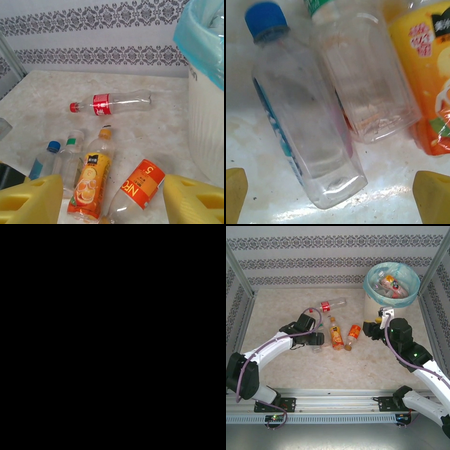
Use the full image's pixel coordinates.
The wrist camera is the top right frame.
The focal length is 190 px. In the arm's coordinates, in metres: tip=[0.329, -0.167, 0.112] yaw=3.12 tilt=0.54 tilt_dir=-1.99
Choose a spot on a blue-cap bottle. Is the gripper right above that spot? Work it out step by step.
Blue-cap bottle: pixel (308, 132)
Going straight down, the gripper lands at: (315, 158)
Offset right in the image ≈ -0.005 m
Offset up in the image ≈ 0.019 m
Image right, in the arm's axes = (cos(yaw), sin(yaw)) = (cos(3.12), sin(3.12)) = (-1.000, 0.022)
Image up, in the arm's axes = (-sin(yaw), cos(yaw)) = (-0.022, -1.000)
Move = offset right × image right + offset up × image up = -0.005 × (-1.000, 0.022) + 0.019 × (-0.022, -1.000) = (0.005, -0.019) m
Target = tip + move = (0.329, -0.167) + (0.005, -0.019) = (0.334, -0.186) m
Distance to move = √(0.005² + (-0.019)²) = 0.01965 m
Lined up (within 0.02 m)? 0.01965 < 0.02, so yes
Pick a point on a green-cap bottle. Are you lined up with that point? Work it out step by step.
Green-cap bottle: pixel (366, 83)
Going straight down, the gripper lands at: (315, 158)
Offset right in the image ≈ 0.039 m
Offset up in the image ≈ 0.057 m
Image right, in the arm's axes = (cos(yaw), sin(yaw)) = (cos(3.12), sin(3.12)) = (-1.000, 0.022)
Image up, in the arm's axes = (-sin(yaw), cos(yaw)) = (-0.022, -1.000)
Move = offset right × image right + offset up × image up = 0.039 × (-1.000, 0.022) + 0.057 × (-0.022, -1.000) = (-0.040, -0.056) m
Target = tip + move = (0.329, -0.167) + (-0.040, -0.056) = (0.289, -0.223) m
Distance to move = √((-0.040)² + (-0.056)²) = 0.069 m
Lined up (within 0.02 m)? 0.069 ≥ 0.02, so no
